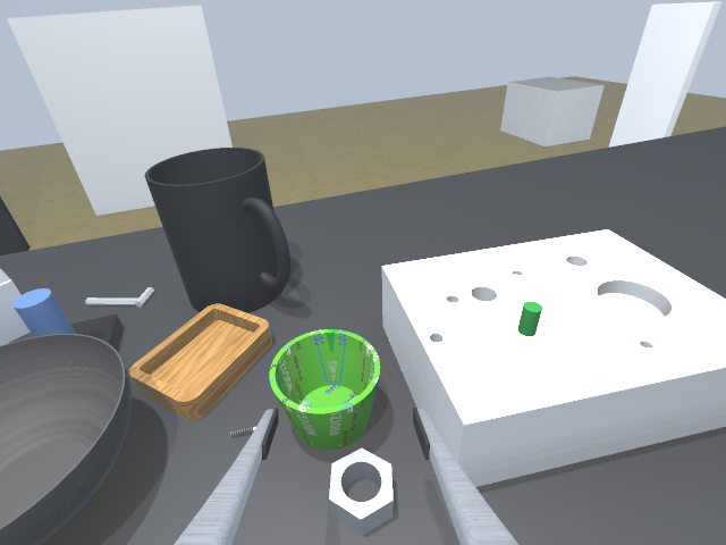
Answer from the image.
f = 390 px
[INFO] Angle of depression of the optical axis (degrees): 34
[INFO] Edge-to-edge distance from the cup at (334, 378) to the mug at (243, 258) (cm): 7.0
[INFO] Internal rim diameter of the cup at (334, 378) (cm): 5.9
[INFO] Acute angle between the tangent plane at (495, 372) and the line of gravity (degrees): 90
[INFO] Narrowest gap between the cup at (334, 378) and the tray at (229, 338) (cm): 4.8
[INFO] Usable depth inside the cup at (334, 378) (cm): 4.2
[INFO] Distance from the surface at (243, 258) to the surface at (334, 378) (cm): 12.6
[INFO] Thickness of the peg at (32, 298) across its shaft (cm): 2.2
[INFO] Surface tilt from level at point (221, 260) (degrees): 90
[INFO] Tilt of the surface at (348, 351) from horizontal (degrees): 81
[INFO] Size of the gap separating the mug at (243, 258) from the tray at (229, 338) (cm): 0.4
